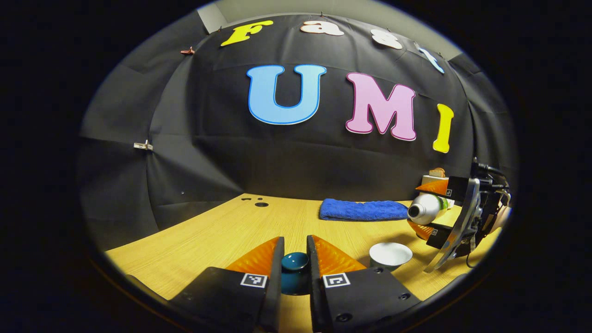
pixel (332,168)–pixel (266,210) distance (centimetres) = 33.4
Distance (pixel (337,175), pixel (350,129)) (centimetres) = 22.5
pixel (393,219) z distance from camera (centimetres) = 41.2
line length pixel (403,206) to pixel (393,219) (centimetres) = 11.5
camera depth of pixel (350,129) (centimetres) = 55.3
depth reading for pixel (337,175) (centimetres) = 62.0
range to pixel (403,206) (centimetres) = 46.8
